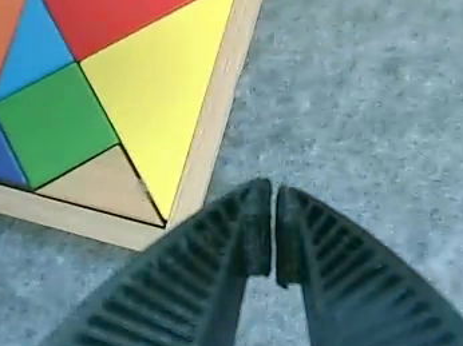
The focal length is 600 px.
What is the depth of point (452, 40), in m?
0.249
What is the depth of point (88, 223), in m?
0.224
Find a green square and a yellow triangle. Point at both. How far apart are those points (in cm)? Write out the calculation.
Green square: pixel (54, 122), depth ≈ 22.7 cm
Yellow triangle: pixel (149, 79), depth ≈ 23.1 cm
Gap across the image ≈ 3.8 cm
Depth gap = 23.1 − 22.7 = 0.4 cm
Straight-line distance = √(gap across the image² + depth gap²) = √(3.8² + 0.4²) = 3.8 cm
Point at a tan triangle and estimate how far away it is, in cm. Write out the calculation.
Location: (105, 185)
Edges: (99, 209), (116, 145)
Span in the image = √((116 − 99)² + (209 − 145)²) = 66 px
Physical span ≈ 2.4 cm
Depth = focal length × physical span / span in the image = 600 × 2.4 / 66 = 21.8 cm
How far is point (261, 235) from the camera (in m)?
0.117
